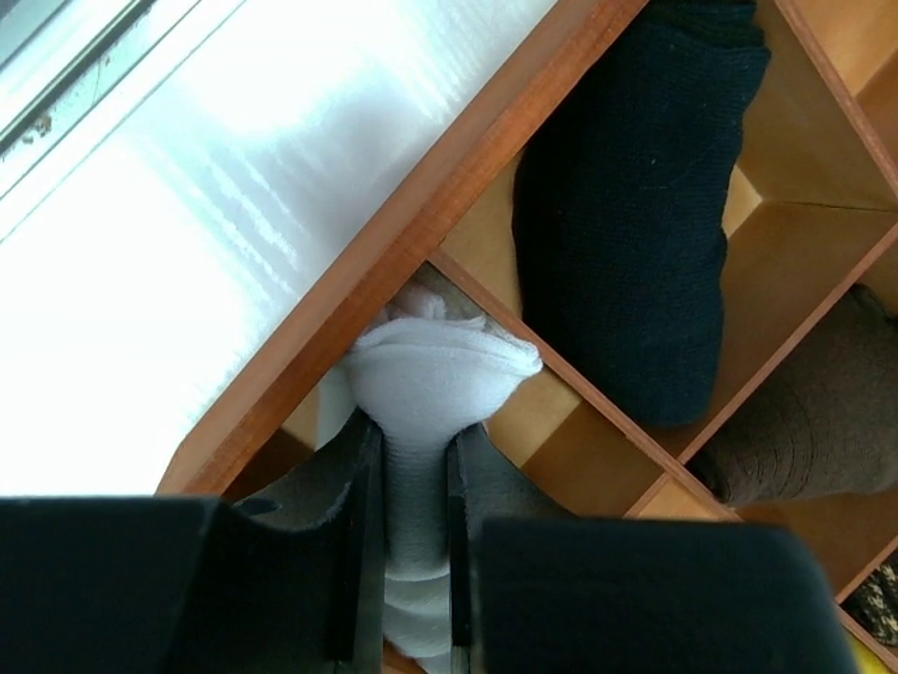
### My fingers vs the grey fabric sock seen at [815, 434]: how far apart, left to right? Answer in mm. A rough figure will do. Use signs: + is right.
+103

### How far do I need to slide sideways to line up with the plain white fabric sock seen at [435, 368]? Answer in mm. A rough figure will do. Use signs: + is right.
+4

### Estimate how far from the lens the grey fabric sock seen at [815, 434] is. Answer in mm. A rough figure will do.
143

